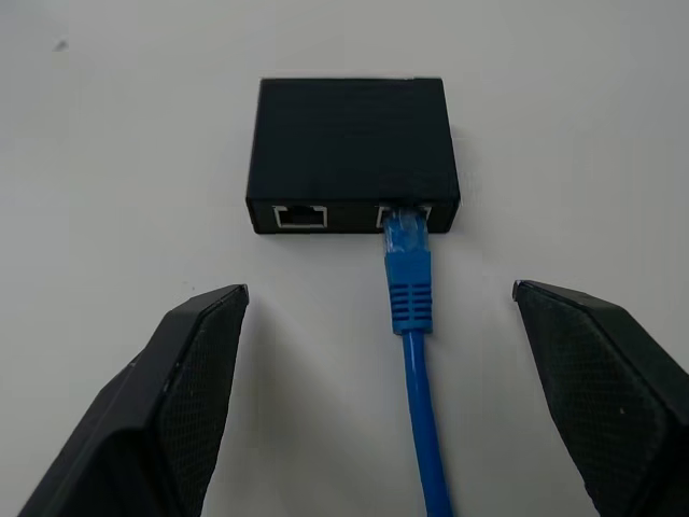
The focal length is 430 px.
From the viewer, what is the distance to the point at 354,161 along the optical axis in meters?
0.112

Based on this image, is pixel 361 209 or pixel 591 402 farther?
pixel 361 209

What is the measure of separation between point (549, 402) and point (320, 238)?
0.071 meters

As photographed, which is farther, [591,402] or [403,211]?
[403,211]

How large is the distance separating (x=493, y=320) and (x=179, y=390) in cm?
8.0

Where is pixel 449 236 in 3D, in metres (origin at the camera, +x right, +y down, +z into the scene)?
(0.032, -0.006, 0.122)

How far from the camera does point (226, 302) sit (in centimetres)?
8.5

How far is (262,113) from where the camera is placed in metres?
0.118

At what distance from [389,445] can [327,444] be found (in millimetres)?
14

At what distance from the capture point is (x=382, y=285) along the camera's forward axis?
0.380ft

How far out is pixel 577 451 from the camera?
0.075m

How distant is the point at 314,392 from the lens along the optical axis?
0.102m

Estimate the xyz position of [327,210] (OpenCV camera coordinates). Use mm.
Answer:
(-3, -13, 111)

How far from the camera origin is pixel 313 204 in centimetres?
10.8

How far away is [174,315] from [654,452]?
7.6cm

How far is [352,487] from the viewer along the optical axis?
93 millimetres

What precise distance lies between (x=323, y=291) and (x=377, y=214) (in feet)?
0.082

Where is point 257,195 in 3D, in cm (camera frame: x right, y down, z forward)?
(-2.1, -1.6, 10.6)

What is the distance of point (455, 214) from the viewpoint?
125 millimetres

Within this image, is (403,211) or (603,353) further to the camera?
(403,211)

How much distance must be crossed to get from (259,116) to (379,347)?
71 mm
